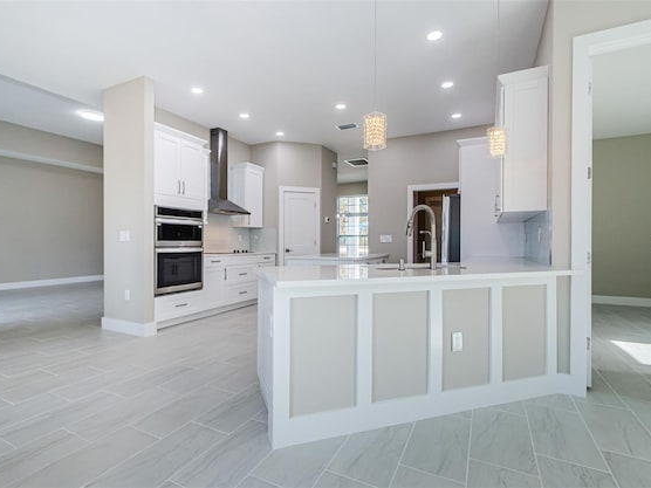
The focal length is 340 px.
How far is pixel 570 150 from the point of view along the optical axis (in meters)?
2.42

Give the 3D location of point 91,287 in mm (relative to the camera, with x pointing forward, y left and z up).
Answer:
(7636, 5285, -978)

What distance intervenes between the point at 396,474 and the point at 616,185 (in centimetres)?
650

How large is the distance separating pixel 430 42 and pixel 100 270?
908cm

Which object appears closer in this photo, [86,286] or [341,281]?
[341,281]

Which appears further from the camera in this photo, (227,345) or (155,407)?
(227,345)

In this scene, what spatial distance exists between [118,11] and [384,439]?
3.65 m

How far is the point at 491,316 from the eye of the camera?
2166 millimetres

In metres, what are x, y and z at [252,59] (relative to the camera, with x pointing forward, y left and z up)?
(3.51, 0.76, 1.91)

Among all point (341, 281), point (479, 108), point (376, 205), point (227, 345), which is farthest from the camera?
point (376, 205)

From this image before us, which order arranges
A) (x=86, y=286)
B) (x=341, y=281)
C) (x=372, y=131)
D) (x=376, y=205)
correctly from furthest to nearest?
(x=86, y=286)
(x=376, y=205)
(x=372, y=131)
(x=341, y=281)

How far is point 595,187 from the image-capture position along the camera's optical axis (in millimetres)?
5794

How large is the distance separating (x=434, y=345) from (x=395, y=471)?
0.72 m

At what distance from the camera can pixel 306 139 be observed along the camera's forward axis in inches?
253

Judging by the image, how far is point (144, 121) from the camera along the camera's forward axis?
3.84m

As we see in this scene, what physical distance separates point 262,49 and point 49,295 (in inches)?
246

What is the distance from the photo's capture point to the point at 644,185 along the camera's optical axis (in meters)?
5.56

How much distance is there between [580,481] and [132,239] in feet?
13.9

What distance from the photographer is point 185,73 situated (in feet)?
12.3

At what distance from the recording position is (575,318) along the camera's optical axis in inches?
92.7

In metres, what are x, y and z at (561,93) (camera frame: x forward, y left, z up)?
(2.45, -1.68, 1.08)

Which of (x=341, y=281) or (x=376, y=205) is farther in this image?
(x=376, y=205)

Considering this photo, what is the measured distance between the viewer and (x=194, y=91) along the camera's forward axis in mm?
4232
